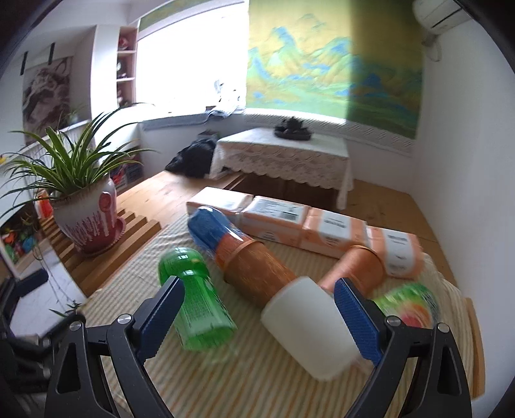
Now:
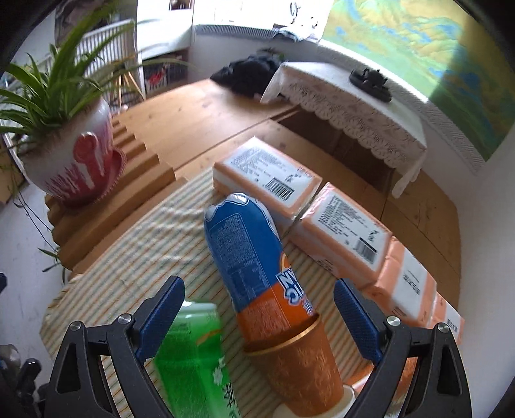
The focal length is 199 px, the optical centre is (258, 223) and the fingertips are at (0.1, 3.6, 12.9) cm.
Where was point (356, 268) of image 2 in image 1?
[286, 226]
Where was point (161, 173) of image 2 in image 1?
[151, 226]
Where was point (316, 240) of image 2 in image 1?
[255, 221]
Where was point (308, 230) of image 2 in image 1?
[248, 217]
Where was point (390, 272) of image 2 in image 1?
[312, 221]
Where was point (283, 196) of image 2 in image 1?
[229, 206]
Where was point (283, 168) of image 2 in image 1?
[226, 195]
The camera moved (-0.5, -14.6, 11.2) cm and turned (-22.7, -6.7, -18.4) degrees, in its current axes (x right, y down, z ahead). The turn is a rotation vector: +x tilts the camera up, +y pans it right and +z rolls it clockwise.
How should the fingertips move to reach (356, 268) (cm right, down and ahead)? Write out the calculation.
In image 1: (286, 226)
Lens distortion: large, but it has little effect on this depth
Without the rotation = (286, 226) rotated by (22.7, 6.7, 18.4) degrees = (324, 158)
Disparity in y = 158 - 268 = -110 px
Pixels from centre = 158 - 223 = -65 px
Depth = (focal length * move down - pixels from centre * move ahead) / disparity = (199 * (-14.6) - (-65) * 11.2) / (-110) = (-2905.4 - (-728)) / (-110) = -2177.4 / (-110) = 19.8 cm
Right of the camera ≈ 10.9 cm
Down from the camera ≈ 5.0 cm
From the fingertips = (right, down, depth) - fingertips = (10.9, 5.0, 19.8) - (0.1, 3.6, 12.9) = (10.8, 1.4, 6.9) cm
Would closing now pinch that exact spot? no
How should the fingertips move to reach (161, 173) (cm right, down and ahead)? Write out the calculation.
In image 1: (151, 226)
Lens distortion: large, but it has little effect on this depth
Without the rotation = (151, 226) rotated by (22.7, 6.7, 18.4) degrees = (187, 113)
Disparity in y = 113 - 173 = -60 px
Pixels from centre = 113 - 223 = -110 px
Depth = (focal length * move down - pixels from centre * move ahead) / disparity = (199 * (-14.6) - (-110) * 11.2) / (-60) = (-2905.4 - (-1232)) / (-60) = -1673.4 / (-60) = 27.9 cm
Right of the camera ≈ -15.2 cm
Down from the camera ≈ -7.9 cm
From the fingertips = (right, down, depth) - fingertips = (-15.2, -7.9, 27.9) - (0.1, 3.6, 12.9) = (-15.3, -11.5, 15.0) cm
Would closing now pinch that exact spot? no
